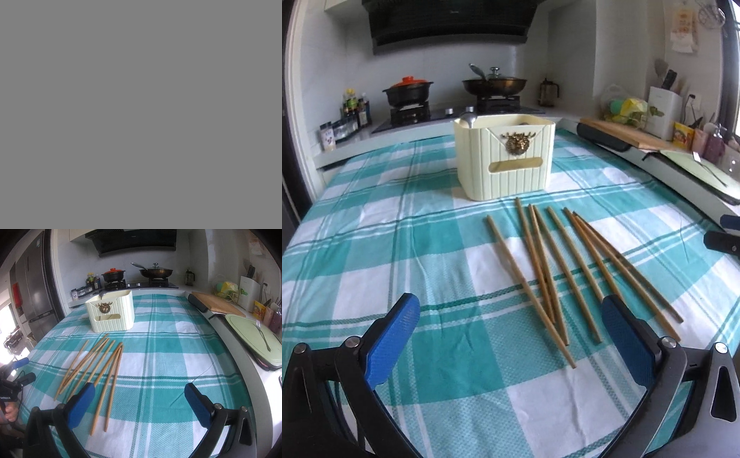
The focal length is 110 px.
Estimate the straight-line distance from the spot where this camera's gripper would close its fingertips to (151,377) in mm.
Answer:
100

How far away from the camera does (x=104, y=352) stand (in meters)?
0.30

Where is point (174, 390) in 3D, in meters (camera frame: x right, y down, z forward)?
(0.068, 0.078, 0.194)

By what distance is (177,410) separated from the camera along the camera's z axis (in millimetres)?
162

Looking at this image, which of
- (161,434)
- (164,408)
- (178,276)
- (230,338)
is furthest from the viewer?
(178,276)

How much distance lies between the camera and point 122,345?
30.5 centimetres

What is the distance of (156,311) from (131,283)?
2.564 feet

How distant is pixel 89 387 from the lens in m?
0.09

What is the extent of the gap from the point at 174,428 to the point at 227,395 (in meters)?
0.13

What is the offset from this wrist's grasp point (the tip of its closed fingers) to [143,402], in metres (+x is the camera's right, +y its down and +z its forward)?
(0.006, 0.058, 0.053)

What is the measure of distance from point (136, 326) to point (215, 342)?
28.0cm

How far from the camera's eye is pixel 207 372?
0.21m

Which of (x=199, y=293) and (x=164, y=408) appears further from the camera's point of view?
(x=199, y=293)

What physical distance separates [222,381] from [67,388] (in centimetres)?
36.3

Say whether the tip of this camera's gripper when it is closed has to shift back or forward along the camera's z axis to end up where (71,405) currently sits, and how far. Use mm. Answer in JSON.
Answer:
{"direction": "back", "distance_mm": 66}

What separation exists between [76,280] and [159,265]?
93.2 centimetres

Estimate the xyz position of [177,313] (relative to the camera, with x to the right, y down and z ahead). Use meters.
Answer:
(0.172, -0.168, 0.451)

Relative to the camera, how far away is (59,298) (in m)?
0.68

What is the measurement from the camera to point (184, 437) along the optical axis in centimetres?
12.2

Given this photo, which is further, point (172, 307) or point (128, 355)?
point (172, 307)

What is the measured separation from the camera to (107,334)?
1.193 feet

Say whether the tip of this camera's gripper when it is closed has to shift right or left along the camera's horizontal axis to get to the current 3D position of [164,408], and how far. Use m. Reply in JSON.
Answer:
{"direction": "right", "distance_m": 0.043}

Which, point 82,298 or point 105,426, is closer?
point 105,426

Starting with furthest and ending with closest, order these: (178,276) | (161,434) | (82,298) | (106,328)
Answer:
(178,276) > (82,298) > (106,328) > (161,434)

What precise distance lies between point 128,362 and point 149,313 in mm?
290

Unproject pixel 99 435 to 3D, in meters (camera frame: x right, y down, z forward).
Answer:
(-0.068, 0.144, 0.133)

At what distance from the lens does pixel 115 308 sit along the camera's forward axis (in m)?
0.32
